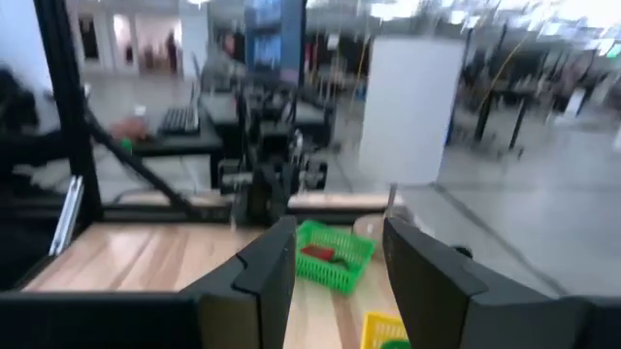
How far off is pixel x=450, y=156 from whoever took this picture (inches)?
~178.2 inches

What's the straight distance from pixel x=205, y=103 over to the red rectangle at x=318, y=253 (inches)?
~40.7 inches

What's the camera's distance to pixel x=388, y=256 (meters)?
~0.099 meters

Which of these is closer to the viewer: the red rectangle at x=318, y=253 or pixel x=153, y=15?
The red rectangle at x=318, y=253

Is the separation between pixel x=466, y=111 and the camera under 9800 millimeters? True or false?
True

